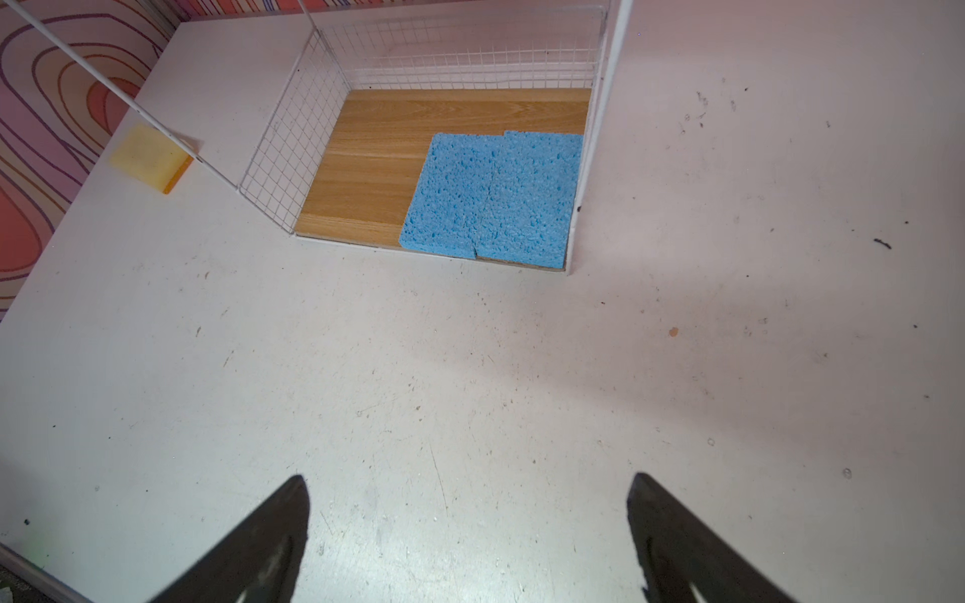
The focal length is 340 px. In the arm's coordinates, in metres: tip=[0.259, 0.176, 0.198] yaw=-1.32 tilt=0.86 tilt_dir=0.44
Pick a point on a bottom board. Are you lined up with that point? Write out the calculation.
Bottom board: at (390, 122)
Going straight down, the gripper lands at: (512, 460)
Error right in the picture ≈ -0.117 m
Error up in the picture ≈ 0.336 m
Picture right, in the arm's axes = (cos(yaw), sin(yaw)) = (cos(-1.32), sin(-1.32)) = (0.248, -0.969)
Picture up, in the arm's axes = (-sin(yaw), cos(yaw)) = (0.969, 0.248)
Move = error right × picture right + error up × picture up = -0.117 × (0.248, -0.969) + 0.336 × (0.969, 0.248) = (0.297, 0.197) m
Goal = tip + move = (0.259, 0.176) + (0.297, 0.197) = (0.556, 0.373) m
Length of the move = √(0.297² + 0.197²) = 0.356 m
Lined up (within 0.02 m)? 0.356 ≥ 0.02, so no
